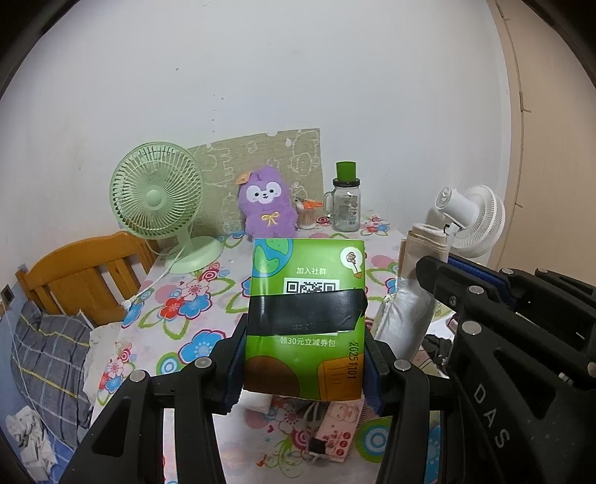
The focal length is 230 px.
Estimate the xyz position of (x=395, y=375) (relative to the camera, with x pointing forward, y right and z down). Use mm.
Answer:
(69, 34, 41)

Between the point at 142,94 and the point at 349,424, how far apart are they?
853 mm

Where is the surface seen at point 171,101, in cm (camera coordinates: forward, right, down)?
(44.7, -36.1, -44.2)

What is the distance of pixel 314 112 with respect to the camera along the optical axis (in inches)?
22.27

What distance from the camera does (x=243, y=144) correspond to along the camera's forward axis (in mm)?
574

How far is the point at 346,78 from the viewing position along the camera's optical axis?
0.52m

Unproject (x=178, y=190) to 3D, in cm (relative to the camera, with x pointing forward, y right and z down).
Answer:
(40.1, -24.6, -14.0)

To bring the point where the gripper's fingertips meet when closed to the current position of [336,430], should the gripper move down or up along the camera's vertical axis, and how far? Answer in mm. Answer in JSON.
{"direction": "down", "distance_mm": 155}

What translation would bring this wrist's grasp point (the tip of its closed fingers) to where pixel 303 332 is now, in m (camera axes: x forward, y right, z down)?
(-0.039, 0.001, -0.005)

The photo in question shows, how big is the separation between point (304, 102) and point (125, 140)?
0.54 meters

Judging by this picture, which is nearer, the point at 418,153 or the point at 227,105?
the point at 227,105

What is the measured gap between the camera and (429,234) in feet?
0.38

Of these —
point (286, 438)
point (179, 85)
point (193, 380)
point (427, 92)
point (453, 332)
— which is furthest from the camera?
point (427, 92)

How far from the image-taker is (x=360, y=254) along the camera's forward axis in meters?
0.10

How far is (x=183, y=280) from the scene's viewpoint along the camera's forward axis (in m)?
0.50

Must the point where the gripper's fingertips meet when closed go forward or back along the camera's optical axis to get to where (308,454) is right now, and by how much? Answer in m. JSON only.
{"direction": "forward", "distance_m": 0.053}

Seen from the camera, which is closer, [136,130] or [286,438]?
[286,438]

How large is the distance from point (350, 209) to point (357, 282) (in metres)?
0.52

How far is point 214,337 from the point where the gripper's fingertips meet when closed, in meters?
0.28

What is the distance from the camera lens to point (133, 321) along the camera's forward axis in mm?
377

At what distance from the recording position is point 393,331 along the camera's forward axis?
0.442 feet

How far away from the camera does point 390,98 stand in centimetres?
56.9

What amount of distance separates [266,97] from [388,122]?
0.39m

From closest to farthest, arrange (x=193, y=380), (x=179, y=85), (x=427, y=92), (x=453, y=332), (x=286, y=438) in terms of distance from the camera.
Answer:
(x=193, y=380)
(x=286, y=438)
(x=453, y=332)
(x=179, y=85)
(x=427, y=92)

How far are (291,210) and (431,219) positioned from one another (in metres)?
0.63

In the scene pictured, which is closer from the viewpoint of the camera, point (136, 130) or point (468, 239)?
point (136, 130)

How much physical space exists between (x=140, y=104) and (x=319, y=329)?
740 millimetres
